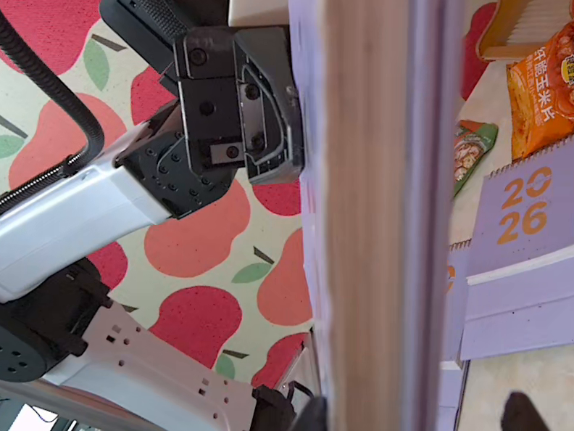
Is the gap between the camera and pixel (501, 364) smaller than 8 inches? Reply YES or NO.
NO.
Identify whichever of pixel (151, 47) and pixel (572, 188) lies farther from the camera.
That would be pixel (572, 188).
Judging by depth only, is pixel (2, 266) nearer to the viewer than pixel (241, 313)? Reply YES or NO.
YES.
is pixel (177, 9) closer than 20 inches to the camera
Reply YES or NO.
YES.
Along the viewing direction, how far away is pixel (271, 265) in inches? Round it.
Close to 36 inches.
